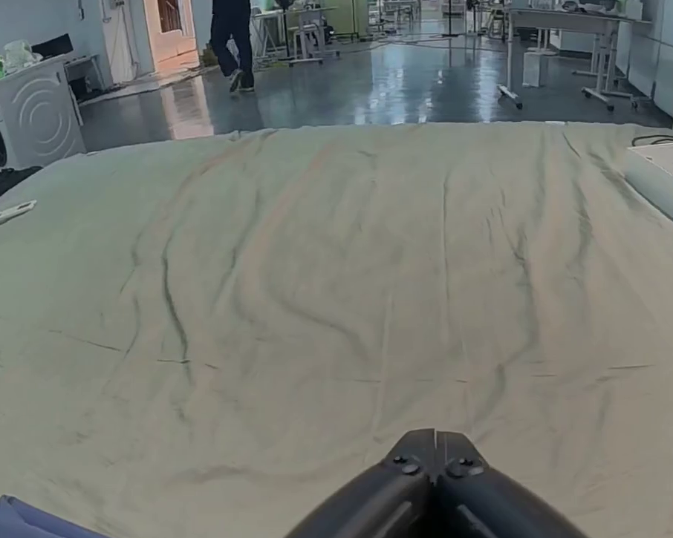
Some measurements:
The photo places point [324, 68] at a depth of 490cm.
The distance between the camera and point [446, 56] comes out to 482cm.
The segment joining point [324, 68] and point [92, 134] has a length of 287cm.
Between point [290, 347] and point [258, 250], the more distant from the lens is point [258, 250].
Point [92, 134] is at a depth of 422cm.
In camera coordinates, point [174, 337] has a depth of 45cm.
